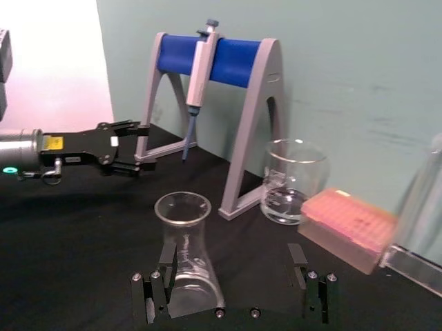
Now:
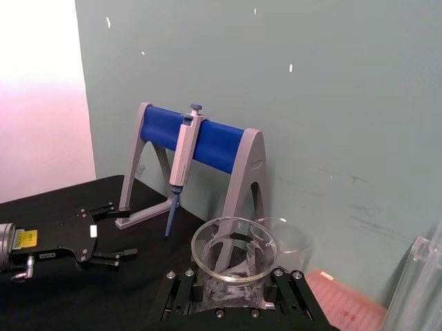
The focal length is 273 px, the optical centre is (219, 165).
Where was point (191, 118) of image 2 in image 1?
[208, 34]
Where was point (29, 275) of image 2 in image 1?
[57, 172]
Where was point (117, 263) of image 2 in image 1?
[137, 168]
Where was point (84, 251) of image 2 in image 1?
[107, 156]
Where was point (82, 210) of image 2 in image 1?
[103, 124]
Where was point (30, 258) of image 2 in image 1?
[58, 159]
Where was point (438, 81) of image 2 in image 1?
out of view
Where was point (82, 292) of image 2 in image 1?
[106, 207]
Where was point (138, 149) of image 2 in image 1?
[155, 81]
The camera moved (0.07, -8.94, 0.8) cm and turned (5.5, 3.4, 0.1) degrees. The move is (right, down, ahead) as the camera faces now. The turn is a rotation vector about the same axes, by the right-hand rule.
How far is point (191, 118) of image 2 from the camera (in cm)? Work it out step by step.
In image 1: (208, 34)
Lens distortion: small
Corrected for the turn = (208, 34) rotated by (-5.5, -3.4, -0.1) degrees = (192, 64)
Shift in y = 64 - 118 = -54 px
Pixels from centre = 64 - 165 = -101 px
Depth = (focal length * move down - pixels from centre * move ahead) / shift = (273 * (-8.94) - (-101) * 0.8) / (-54) = (-2440.62 - (-80.8)) / (-54) = -2359.82 / (-54) = 43.7 cm
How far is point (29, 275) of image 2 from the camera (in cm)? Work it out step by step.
In image 1: (57, 172)
Lens distortion: small
Corrected for the turn = (57, 172) rotated by (-5.5, -3.4, -0.1) degrees = (33, 199)
Shift in y = 199 - 275 = -76 px
Pixels from centre = 199 - 165 = 34 px
Depth = (focal length * move down - pixels from centre * move ahead) / shift = (273 * (-8.94) - 34 * 0.8) / (-76) = (-2440.62 - 27.2) / (-76) = -2467.82 / (-76) = 32.5 cm
